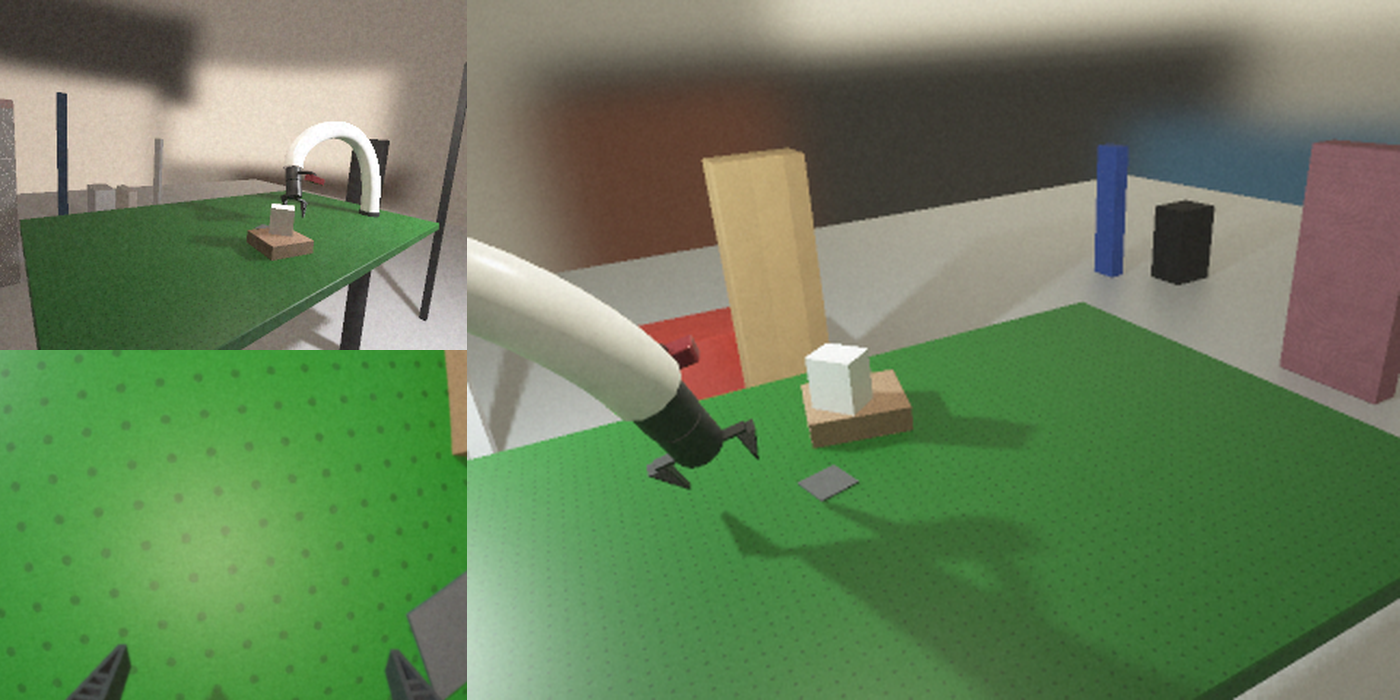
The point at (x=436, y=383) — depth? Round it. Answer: 20 cm
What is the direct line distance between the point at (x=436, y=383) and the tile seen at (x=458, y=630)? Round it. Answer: 13 cm
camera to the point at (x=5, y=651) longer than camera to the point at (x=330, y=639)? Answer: No
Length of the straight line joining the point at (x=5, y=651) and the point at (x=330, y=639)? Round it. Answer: 14 cm
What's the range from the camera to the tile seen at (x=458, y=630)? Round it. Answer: 19 cm
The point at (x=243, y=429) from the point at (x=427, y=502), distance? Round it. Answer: 10 cm
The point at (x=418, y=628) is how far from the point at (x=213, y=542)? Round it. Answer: 11 cm
